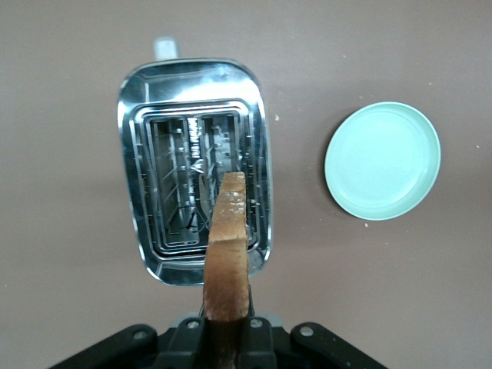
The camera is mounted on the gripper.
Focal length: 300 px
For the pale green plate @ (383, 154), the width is 19.7cm.
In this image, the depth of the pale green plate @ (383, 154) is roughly 50.8cm.
